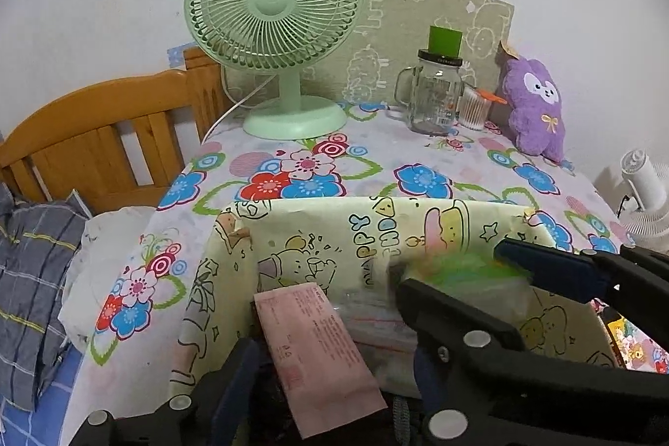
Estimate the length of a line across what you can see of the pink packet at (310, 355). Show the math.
True span ~ 3.9 cm
Edges: (275, 369), (352, 339)
Apparent span = sqrt((352 - 275)**2 + (369 - 339)**2) = 83 px
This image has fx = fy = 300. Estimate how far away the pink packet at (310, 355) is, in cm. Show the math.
Depth = focal length * true span / apparent span = 300 * 3.9 / 83 = 14.1 cm
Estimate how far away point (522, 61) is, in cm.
41.1
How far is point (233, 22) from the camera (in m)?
0.251
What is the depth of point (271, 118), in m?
0.434
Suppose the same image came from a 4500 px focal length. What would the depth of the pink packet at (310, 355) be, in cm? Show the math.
Depth = focal length * true span / apparent span = 4500 * 3.9 / 83 = 211.4 cm
